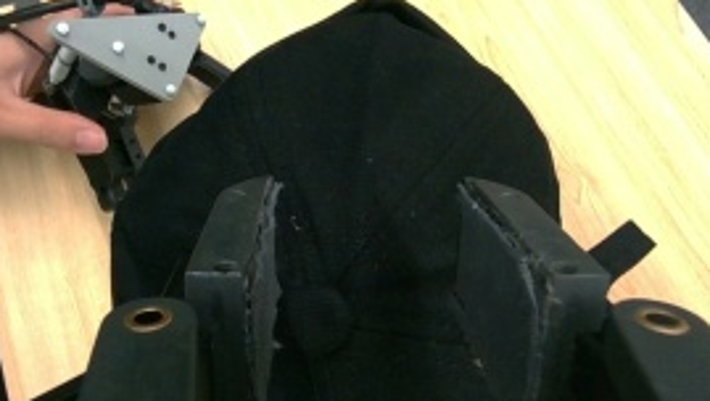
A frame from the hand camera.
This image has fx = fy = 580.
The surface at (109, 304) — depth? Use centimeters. Around 37.1 cm.
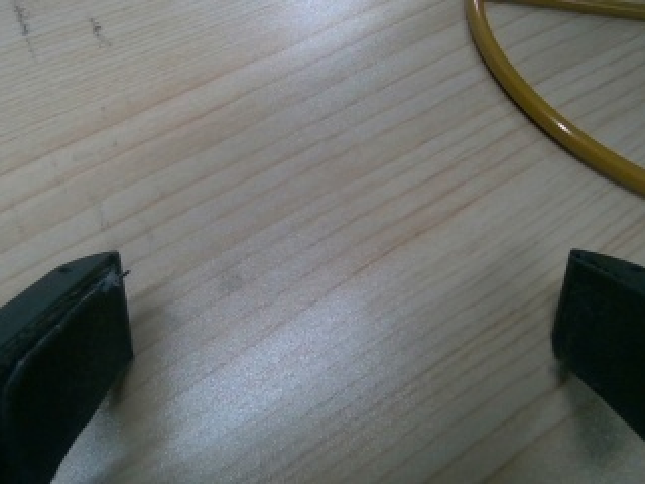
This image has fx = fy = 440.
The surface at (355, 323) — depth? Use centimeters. Around 10.6 cm.
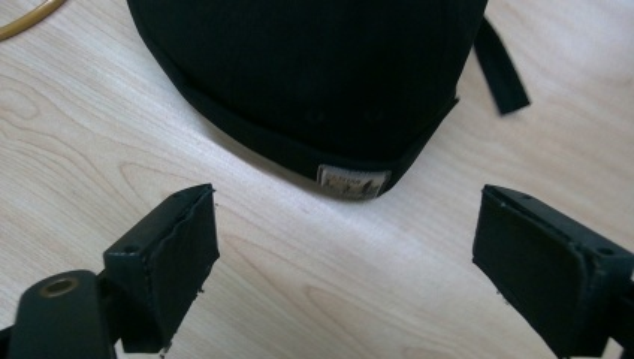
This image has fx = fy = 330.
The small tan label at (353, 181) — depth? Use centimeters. Around 15.2 cm.
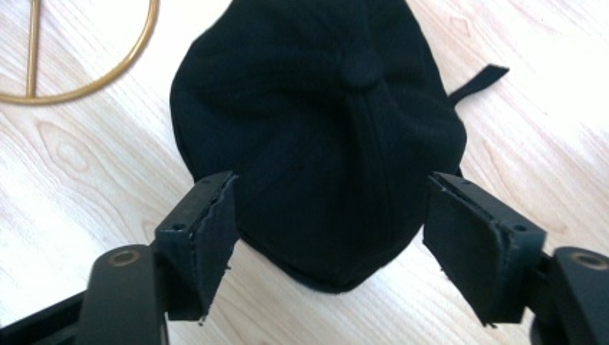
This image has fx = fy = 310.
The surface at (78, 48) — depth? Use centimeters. Around 21.8 cm.
